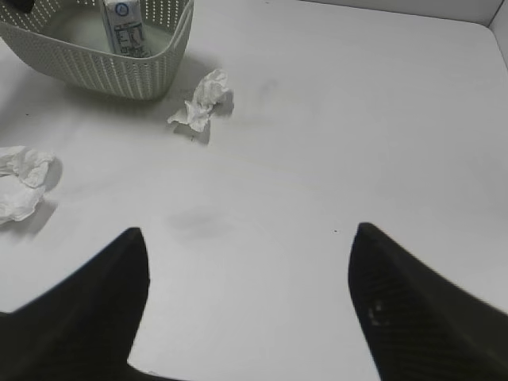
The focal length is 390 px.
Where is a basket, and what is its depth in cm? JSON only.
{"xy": [120, 71], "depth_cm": 41.0}
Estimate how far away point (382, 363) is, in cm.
9.9
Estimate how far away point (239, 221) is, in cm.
36.9
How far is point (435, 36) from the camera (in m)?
0.58
